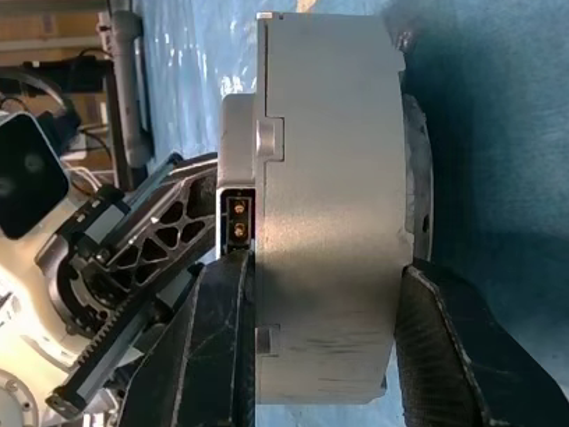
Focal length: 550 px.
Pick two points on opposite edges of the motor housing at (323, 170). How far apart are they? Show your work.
True size ≈ 7.5 cm
Endpoints: (323, 16), (323, 402)
Apparent size = 402 - 16 = 386 px
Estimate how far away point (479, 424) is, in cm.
6.1
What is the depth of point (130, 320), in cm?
19.0
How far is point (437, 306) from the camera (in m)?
0.076
